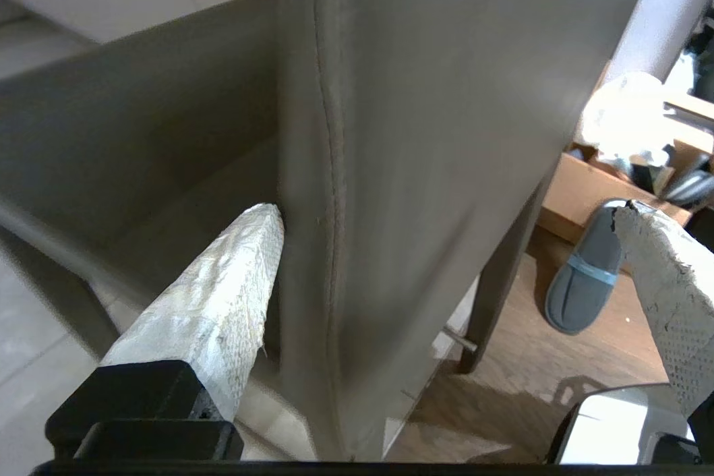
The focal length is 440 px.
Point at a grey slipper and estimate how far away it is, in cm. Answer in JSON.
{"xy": [580, 288], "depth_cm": 89.0}
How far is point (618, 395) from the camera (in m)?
0.596
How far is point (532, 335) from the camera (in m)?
0.932
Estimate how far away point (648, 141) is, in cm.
92.8
